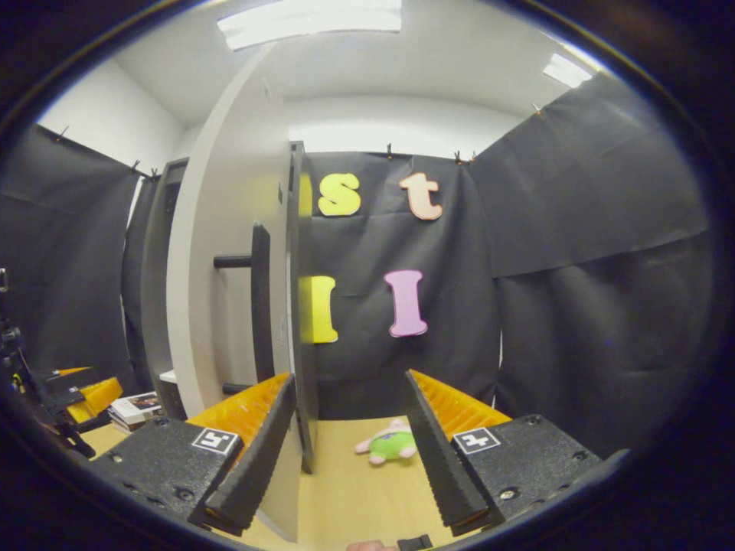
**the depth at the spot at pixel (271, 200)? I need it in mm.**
342 mm

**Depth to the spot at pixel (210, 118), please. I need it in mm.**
137 mm

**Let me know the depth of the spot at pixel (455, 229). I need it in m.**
1.033 m

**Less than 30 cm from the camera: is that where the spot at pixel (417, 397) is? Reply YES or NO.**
YES

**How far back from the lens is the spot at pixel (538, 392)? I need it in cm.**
63.3 cm

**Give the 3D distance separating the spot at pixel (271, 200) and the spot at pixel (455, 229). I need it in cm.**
88.3 cm

